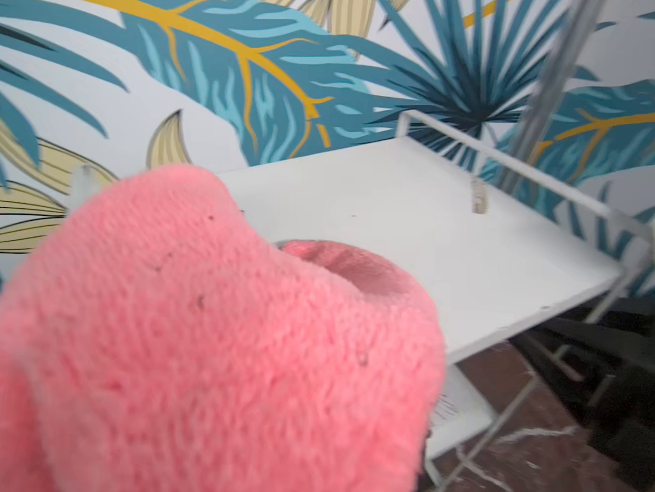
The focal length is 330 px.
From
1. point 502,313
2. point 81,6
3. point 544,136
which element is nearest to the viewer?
point 502,313

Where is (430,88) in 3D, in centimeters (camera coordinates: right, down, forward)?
(15.7, -23.2, 56.1)

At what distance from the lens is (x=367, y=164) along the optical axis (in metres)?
0.299

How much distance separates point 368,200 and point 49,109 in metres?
0.357

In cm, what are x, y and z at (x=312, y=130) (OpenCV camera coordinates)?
(-2.5, -16.0, 49.9)

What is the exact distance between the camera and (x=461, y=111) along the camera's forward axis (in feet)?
2.033

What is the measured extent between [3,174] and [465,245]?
0.477 meters

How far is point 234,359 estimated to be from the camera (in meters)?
0.051

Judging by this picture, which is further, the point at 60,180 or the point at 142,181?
the point at 60,180

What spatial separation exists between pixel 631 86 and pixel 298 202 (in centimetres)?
60.0

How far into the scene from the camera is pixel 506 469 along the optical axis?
0.473 metres

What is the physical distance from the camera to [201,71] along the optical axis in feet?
1.257

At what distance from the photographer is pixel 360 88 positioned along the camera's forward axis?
0.502m

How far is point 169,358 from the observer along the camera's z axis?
0.159 ft

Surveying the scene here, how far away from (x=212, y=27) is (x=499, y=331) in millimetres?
394

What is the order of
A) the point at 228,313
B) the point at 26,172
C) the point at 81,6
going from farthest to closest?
the point at 26,172 > the point at 81,6 > the point at 228,313

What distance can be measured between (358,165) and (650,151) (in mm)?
521

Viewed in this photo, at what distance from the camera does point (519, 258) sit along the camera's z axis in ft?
0.724

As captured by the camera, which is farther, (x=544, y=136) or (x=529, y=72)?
(x=544, y=136)

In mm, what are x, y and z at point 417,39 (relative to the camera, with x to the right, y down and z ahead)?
(122, -275, 503)

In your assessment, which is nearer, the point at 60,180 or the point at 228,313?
the point at 228,313

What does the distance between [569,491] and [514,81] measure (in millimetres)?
582

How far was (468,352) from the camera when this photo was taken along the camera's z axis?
0.174 m
